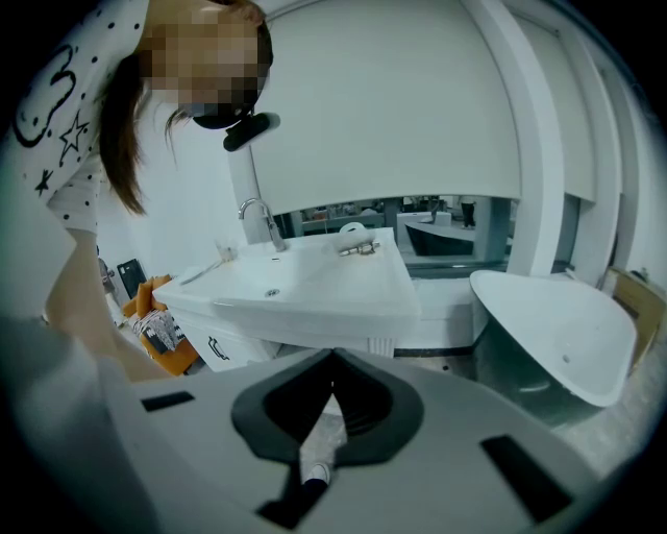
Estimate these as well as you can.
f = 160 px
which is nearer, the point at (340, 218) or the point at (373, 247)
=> The point at (373, 247).
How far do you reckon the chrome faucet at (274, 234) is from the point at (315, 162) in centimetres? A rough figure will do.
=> 45 cm.
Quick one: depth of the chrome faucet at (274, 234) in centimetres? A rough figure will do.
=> 63 cm.
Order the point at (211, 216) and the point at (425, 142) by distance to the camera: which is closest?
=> The point at (425, 142).
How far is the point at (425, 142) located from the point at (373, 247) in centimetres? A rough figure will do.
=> 61 cm.
